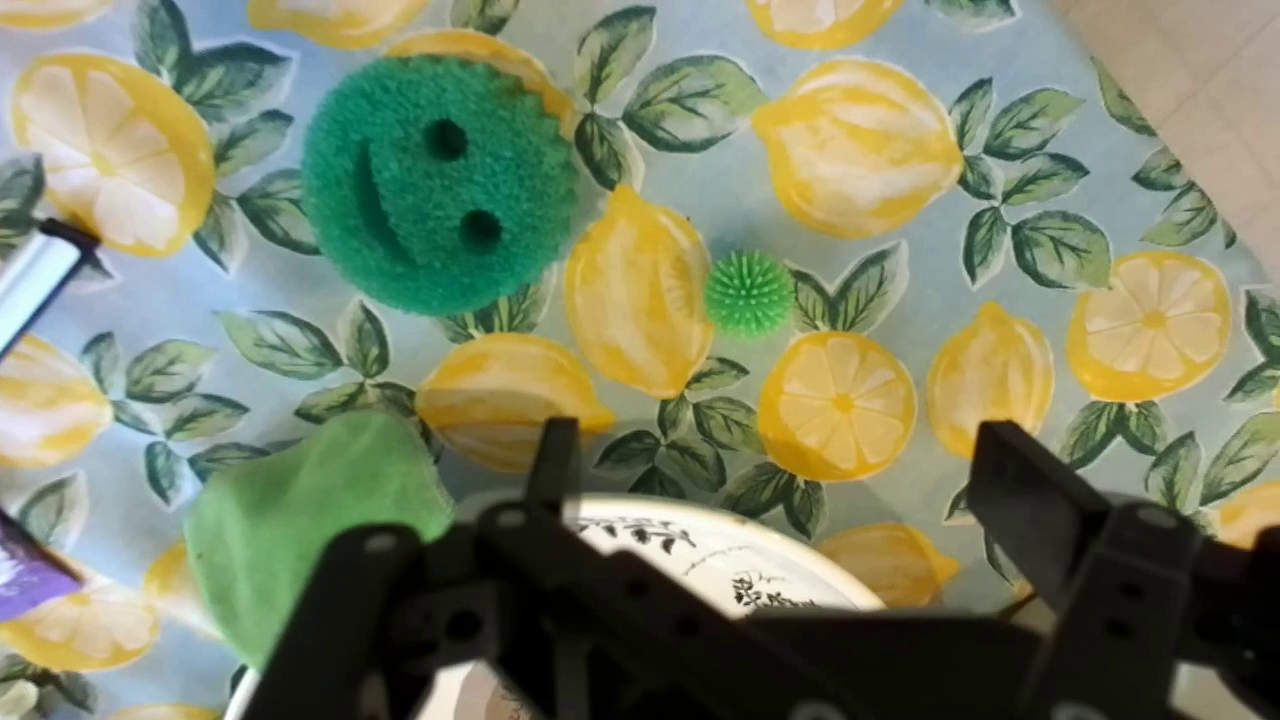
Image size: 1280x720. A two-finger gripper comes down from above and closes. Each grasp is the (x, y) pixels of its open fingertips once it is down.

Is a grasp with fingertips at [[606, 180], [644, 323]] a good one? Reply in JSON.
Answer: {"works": false, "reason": "misses"}

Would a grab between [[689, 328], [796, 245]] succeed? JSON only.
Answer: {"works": true}

